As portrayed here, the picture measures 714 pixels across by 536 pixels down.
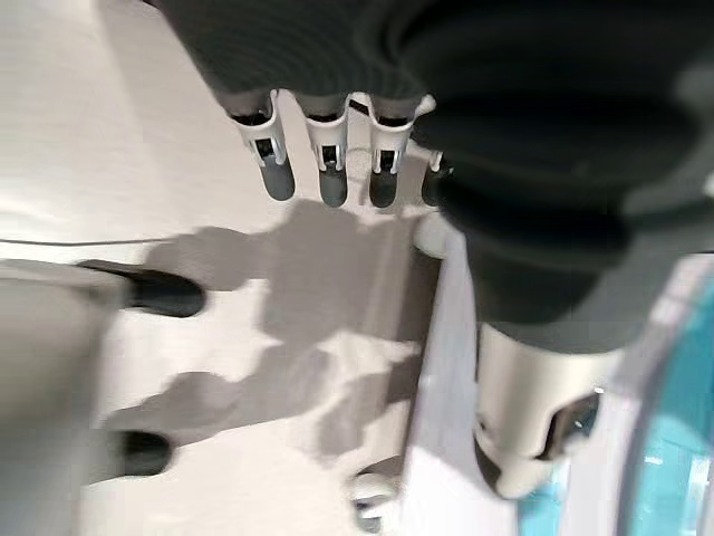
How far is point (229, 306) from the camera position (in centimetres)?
62.3

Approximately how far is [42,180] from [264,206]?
0.33 metres

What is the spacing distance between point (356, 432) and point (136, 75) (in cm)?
74.7

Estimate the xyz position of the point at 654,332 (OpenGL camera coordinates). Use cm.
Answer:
(27.2, -3.2, -30.8)

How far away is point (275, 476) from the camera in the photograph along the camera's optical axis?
25.52 inches

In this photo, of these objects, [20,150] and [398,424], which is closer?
[20,150]

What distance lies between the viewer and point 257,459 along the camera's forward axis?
63.9cm

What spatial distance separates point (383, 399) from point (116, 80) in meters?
0.73

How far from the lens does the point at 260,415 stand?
0.64m

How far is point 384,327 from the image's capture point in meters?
0.71

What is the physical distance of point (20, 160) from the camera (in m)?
0.52

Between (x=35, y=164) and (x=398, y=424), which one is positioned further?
(x=398, y=424)

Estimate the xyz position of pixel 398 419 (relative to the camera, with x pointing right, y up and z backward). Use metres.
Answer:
(0.102, -0.258, -0.719)

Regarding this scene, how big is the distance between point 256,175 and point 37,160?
1.055ft

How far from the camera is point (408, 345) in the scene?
2.371 ft

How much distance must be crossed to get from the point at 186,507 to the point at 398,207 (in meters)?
0.69

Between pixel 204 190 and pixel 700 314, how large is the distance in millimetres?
668

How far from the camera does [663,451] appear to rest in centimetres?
28.7

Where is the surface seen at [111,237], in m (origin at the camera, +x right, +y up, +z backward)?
(-0.391, 0.097, -0.563)

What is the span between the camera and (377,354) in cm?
70.4
